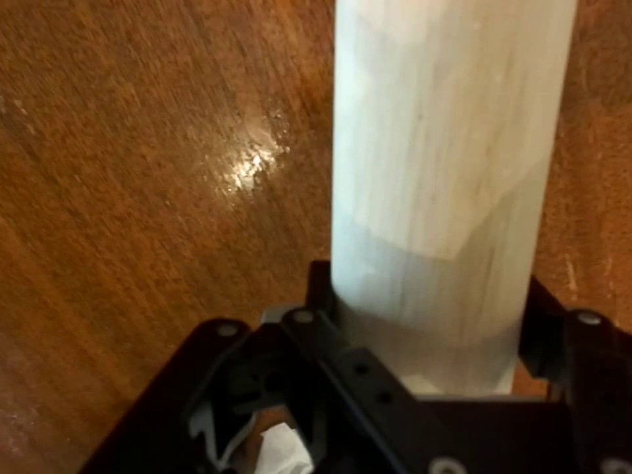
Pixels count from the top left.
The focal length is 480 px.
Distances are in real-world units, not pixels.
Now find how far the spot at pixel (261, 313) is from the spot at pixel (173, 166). The spot at pixel (173, 166) and the spot at pixel (261, 313) sit about 102 millimetres from each other.
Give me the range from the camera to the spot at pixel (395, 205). The camera sees the spot at pixel (395, 205) at a depth of 122 millimetres.
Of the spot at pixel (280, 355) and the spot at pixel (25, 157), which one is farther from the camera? Between the spot at pixel (280, 355) and the spot at pixel (25, 157), the one that lies farther from the camera is the spot at pixel (25, 157).
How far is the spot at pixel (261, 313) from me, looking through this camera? From the lens, the spot at pixel (261, 313) is about 298 millimetres away.
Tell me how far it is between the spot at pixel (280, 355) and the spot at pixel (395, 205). The straight-line distance between the spot at pixel (280, 355) and the spot at pixel (395, 205) is 47 millimetres.
